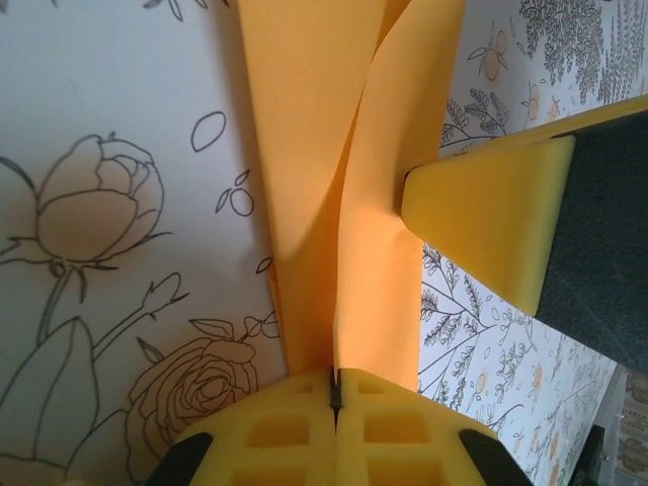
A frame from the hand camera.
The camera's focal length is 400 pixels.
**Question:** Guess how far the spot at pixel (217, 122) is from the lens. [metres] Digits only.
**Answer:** 0.067

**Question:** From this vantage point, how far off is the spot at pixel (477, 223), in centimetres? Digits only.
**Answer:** 8.3

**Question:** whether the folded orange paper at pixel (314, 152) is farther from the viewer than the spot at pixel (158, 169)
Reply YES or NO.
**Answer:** YES

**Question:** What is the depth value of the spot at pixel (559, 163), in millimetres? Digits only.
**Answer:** 70

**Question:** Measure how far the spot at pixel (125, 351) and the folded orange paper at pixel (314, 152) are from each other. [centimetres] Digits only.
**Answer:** 5.0

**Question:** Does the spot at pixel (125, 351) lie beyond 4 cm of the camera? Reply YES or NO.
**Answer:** YES

